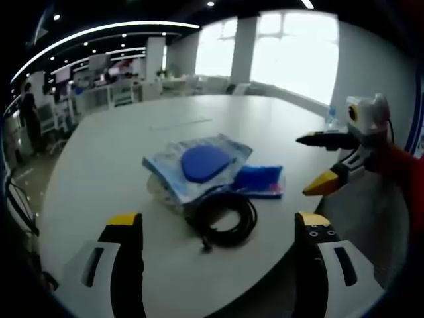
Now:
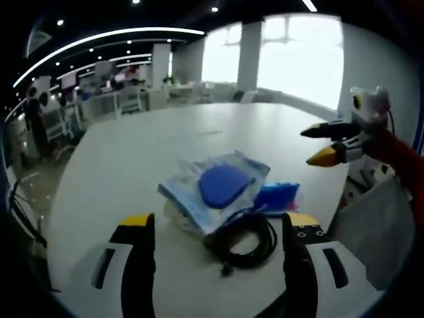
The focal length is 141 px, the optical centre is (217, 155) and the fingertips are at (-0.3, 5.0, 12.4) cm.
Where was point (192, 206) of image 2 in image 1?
[172, 179]
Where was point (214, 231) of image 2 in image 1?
[192, 202]
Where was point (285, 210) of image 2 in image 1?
[268, 191]
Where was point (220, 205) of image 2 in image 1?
[199, 180]
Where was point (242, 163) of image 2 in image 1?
[225, 145]
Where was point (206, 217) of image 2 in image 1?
[184, 189]
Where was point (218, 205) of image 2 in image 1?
[198, 179]
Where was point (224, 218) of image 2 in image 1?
[202, 191]
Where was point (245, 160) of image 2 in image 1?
[228, 142]
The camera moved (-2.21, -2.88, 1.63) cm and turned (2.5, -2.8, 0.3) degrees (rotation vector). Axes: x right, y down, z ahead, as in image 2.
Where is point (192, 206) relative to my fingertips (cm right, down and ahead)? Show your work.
Match in image 1: (172, 179)
Lens distortion: too large to triangulate
Estimated depth ≈ 19.3 cm
Right of the camera ≈ -3.6 cm
Down from the camera ≈ 7.4 cm
From the fingertips = (right, down, depth) − fingertips = (-3.6, 7.4, 19.3) − (-0.3, 5.0, 12.4) = (-3.3, 2.4, 6.9) cm
If I closed now, would that point be between the fingertips? no
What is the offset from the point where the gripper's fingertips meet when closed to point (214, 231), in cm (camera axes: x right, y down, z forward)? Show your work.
Match in image 1: (192, 202)
Lens distortion: too large to triangulate
Estimated depth ≈ 17.1 cm
Right of the camera ≈ -0.4 cm
Down from the camera ≈ 10.2 cm
From the fingertips = (right, down, depth) − fingertips = (-0.4, 10.2, 17.1) − (-0.3, 5.0, 12.4) = (-0.1, 5.2, 4.7) cm
If I closed now, would that point be between the fingertips? no
